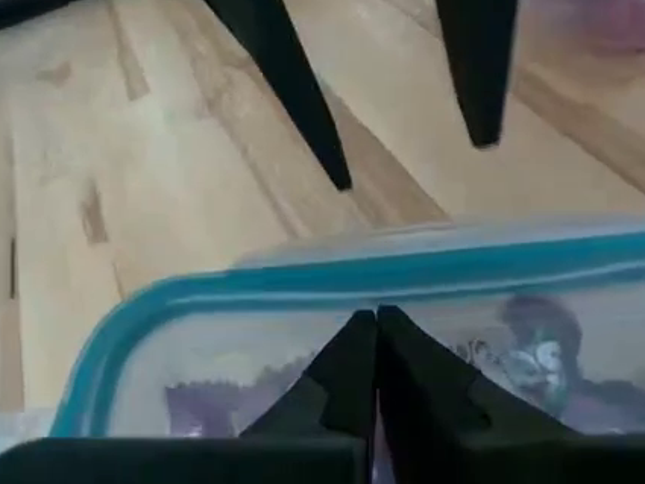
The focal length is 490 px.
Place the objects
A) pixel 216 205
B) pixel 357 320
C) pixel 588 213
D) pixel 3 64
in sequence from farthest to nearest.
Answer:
pixel 3 64
pixel 216 205
pixel 588 213
pixel 357 320

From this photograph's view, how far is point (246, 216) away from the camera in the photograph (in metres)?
0.188

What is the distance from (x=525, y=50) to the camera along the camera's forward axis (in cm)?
22.1

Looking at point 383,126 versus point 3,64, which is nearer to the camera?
point 383,126

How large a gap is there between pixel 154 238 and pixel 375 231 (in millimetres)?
84

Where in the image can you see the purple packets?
(534, 354)

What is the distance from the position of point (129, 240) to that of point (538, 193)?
0.152m

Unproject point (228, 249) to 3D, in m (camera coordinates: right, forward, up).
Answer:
(-0.034, 0.180, -0.003)

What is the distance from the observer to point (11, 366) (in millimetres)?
166

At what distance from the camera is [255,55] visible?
0.100 meters

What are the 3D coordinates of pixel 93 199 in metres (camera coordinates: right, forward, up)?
(-0.096, 0.209, 0.018)

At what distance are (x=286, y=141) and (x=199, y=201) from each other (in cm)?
4.5

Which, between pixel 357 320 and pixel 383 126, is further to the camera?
pixel 383 126

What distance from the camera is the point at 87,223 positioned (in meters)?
0.201

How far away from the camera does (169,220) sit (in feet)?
0.634

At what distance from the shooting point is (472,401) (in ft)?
0.213

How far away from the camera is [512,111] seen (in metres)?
0.199

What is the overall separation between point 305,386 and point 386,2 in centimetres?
24.7
